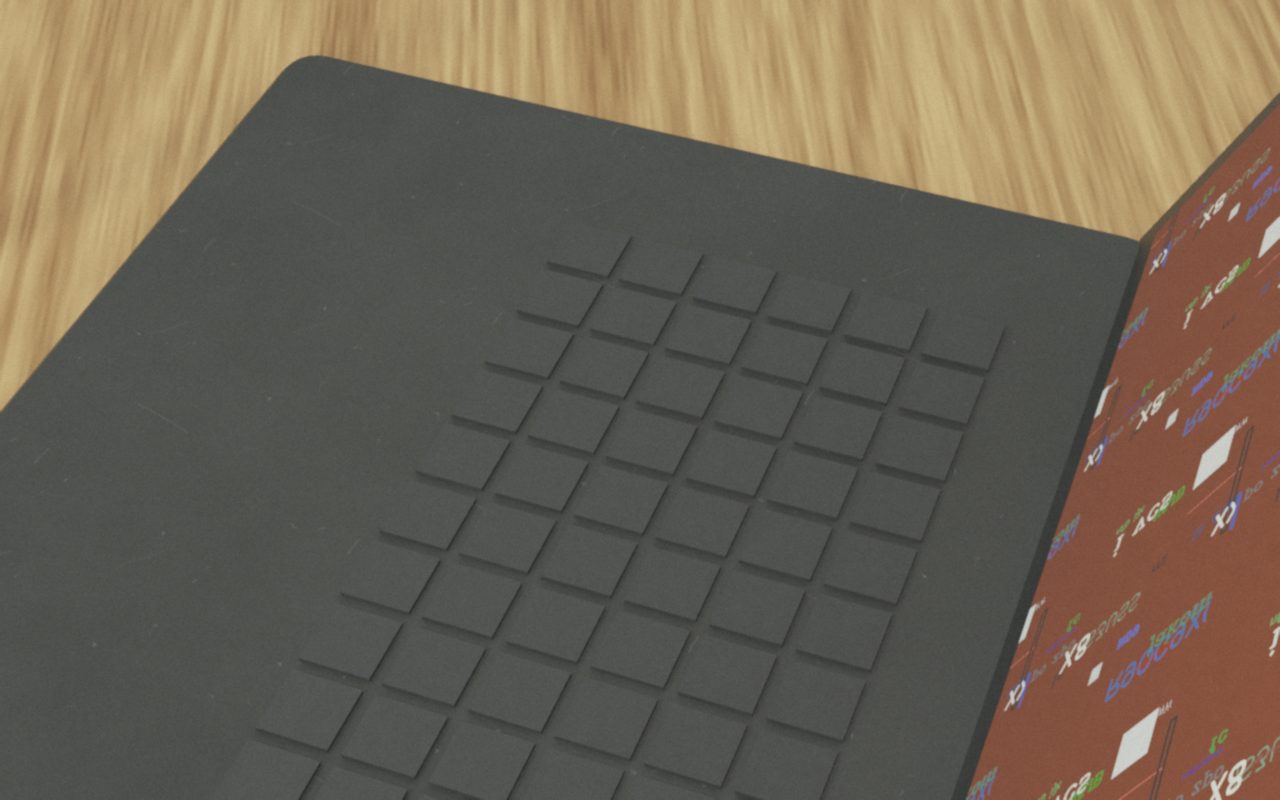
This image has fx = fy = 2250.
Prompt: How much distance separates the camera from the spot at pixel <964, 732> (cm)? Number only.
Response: 44.9

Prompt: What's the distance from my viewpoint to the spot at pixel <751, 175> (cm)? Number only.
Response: 57.7

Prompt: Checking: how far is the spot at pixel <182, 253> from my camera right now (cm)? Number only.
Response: 55.7

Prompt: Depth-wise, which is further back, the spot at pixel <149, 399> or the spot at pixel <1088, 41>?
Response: spot at pixel <1088, 41>

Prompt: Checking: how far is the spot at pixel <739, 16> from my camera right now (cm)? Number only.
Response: 64.8

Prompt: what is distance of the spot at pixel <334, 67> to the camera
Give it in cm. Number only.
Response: 61.2

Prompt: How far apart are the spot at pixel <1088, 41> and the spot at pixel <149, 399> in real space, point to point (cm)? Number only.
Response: 28.6

